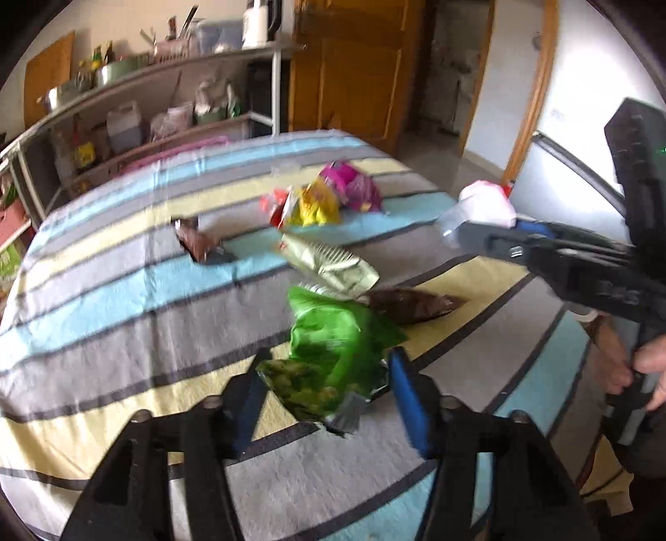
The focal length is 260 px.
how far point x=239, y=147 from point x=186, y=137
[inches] ~34.4 inches
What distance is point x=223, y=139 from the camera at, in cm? ~90.3 centimeters
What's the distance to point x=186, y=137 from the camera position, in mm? ~886 millimeters
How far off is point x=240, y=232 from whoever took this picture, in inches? ~8.0 inches
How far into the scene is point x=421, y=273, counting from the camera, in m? ~0.188 meters
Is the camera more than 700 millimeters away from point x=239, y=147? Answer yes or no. no
